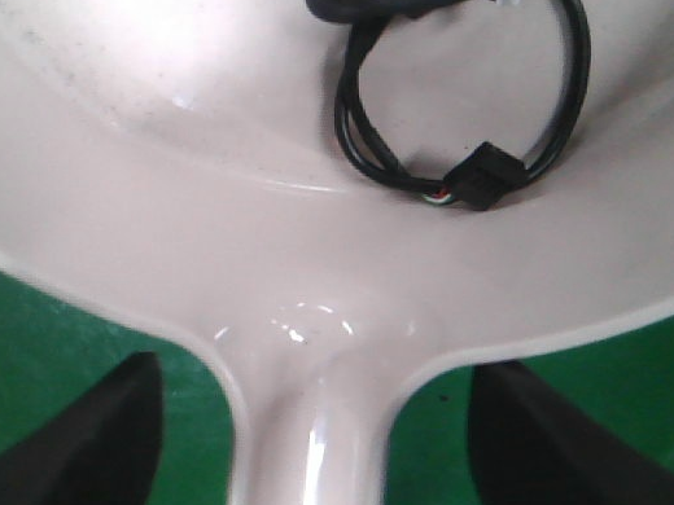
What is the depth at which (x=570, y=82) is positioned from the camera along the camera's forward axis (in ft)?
0.525

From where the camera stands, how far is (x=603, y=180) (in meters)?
0.144

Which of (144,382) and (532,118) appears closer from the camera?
(144,382)

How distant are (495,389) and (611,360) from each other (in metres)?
0.106

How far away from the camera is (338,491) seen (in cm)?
10.2

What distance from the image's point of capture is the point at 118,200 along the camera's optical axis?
0.142 metres

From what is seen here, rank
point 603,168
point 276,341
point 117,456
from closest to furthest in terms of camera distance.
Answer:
point 117,456
point 276,341
point 603,168

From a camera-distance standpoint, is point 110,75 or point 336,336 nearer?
point 336,336

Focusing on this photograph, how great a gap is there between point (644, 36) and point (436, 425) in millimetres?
125

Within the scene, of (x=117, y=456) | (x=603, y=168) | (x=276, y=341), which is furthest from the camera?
(x=603, y=168)

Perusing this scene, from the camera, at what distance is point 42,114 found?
146 millimetres

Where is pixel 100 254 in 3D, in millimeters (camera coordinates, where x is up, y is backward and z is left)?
(0, -117, 44)

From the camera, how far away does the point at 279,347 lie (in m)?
0.116

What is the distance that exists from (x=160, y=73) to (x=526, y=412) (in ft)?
0.402

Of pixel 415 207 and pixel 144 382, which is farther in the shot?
pixel 415 207

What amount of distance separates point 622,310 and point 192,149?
0.362ft

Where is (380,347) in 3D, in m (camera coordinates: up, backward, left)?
(-0.017, -0.115, -0.008)

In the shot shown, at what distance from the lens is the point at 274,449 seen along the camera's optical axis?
10.4 centimetres

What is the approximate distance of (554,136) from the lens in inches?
6.42

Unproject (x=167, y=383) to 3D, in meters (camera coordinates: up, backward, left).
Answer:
(-0.042, -0.203, 0.054)

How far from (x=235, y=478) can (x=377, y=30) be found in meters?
0.107

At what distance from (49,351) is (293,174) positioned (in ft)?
0.335

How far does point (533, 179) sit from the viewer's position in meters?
0.161
